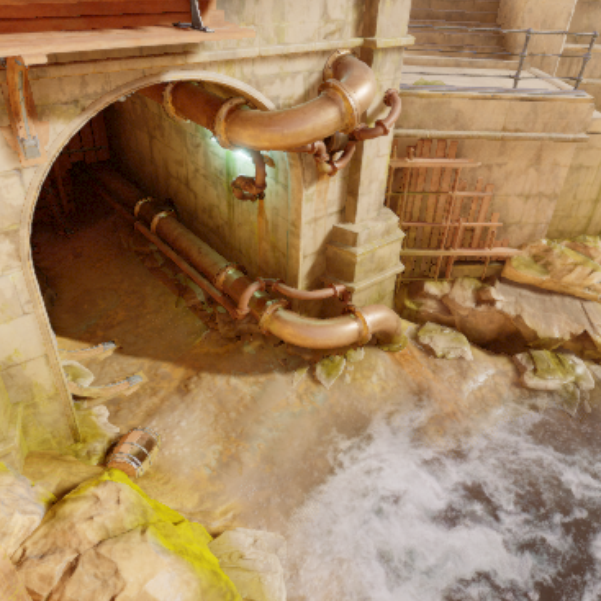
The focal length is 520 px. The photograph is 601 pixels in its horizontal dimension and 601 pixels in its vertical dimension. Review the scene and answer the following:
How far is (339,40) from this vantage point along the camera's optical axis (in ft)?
23.5

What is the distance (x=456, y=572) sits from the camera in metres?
7.69

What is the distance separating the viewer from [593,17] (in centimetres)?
1085

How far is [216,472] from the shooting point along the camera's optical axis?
7.94m

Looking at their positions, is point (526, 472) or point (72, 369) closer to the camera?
point (526, 472)

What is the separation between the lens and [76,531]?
5955 mm

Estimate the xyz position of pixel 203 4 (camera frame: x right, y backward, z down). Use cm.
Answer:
(-104, -561, -323)

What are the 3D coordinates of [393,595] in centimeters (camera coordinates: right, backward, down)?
(127, -720, 397)

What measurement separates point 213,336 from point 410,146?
5.07 m

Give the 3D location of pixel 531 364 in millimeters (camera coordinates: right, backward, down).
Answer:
(4544, -10221, 1237)

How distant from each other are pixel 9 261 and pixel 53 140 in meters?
1.45

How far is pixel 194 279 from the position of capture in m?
10.5

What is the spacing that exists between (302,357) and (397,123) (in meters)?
4.56

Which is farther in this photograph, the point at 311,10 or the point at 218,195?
the point at 218,195

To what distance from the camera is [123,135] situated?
1346cm

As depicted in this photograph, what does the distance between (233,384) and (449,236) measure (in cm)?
513

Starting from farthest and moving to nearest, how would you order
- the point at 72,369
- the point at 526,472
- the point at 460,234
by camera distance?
the point at 460,234 > the point at 72,369 > the point at 526,472

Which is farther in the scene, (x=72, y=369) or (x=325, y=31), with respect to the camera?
(x=72, y=369)

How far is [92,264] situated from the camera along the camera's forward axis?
12239mm

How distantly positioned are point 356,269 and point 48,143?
527 cm

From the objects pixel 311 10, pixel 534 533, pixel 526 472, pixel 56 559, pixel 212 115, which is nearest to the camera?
pixel 56 559

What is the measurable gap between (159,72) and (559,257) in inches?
335

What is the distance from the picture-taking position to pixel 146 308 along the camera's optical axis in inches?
434
